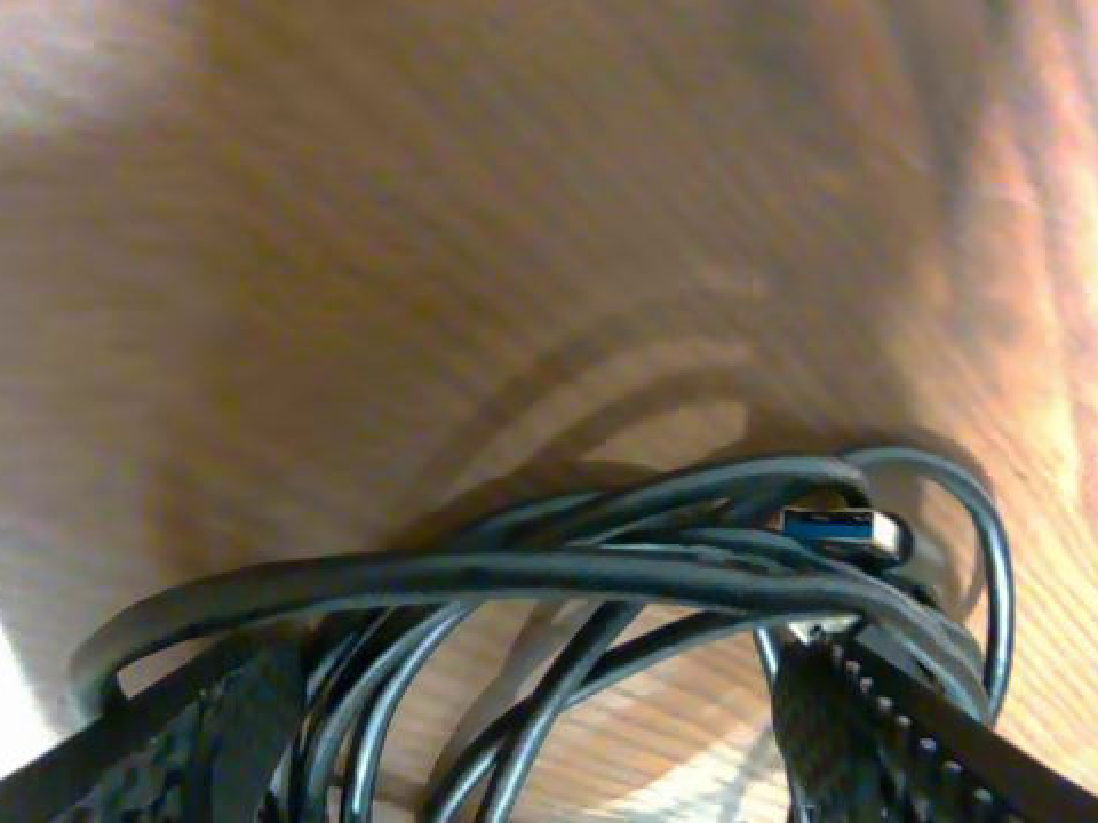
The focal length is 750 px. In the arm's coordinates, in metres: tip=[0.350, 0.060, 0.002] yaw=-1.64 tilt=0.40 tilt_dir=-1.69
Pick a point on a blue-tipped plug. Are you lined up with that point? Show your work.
Blue-tipped plug: at (836, 526)
Going straight down, the gripper lands at: (491, 602)
Error right in the image ≈ 0.054 m
Error up in the image ≈ 0.005 m
Image right, in the arm's axes = (cos(yaw), sin(yaw)) = (cos(-1.64), sin(-1.64)) = (-0.069, -0.998)
Image up, in the arm's axes = (-sin(yaw), cos(yaw)) = (0.998, -0.069)
Move = error right × image right + error up × image up = 0.054 × (-0.069, -0.998) + 0.005 × (0.998, -0.069) = (0.001, -0.054) m
Goal = tip + move = (0.350, 0.060) + (0.001, -0.054) = (0.351, 0.006) m
Length of the move = √(0.001² + (-0.054)²) = 0.054 m
Lined up (within 0.02 m)? 0.054 ≥ 0.02, so no
